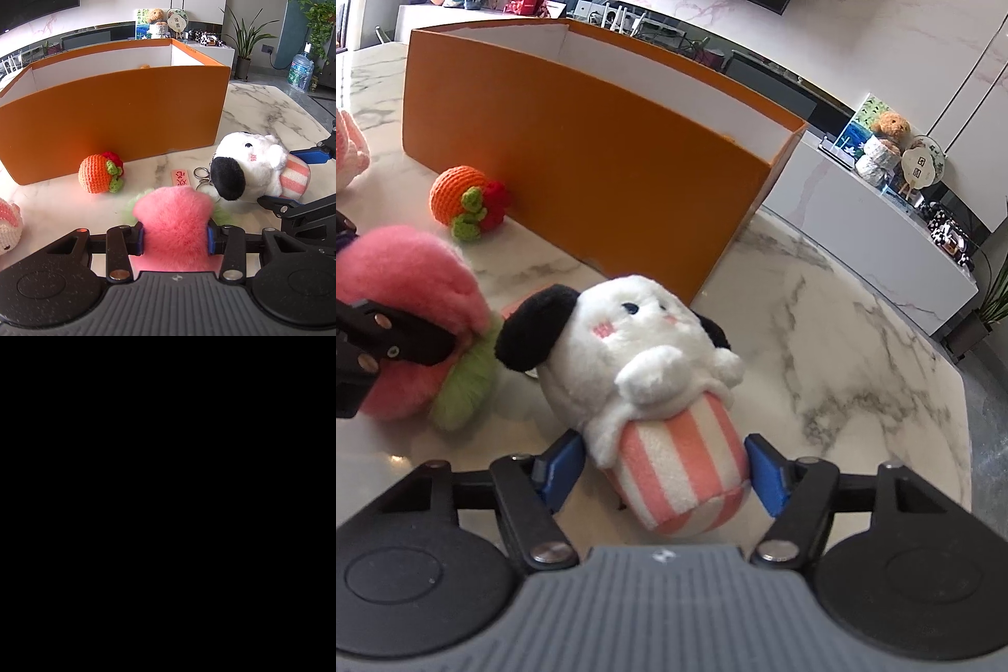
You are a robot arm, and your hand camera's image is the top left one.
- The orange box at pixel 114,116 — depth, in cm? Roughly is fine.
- Approximately 19 cm
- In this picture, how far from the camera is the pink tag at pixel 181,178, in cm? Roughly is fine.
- Approximately 23 cm
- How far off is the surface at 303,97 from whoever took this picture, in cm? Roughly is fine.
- Approximately 153 cm
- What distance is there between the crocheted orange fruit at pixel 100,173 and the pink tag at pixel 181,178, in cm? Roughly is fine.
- Approximately 10 cm
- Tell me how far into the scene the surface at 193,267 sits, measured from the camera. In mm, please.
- Approximately 102 mm
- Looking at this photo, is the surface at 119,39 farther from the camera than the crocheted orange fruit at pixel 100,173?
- Yes
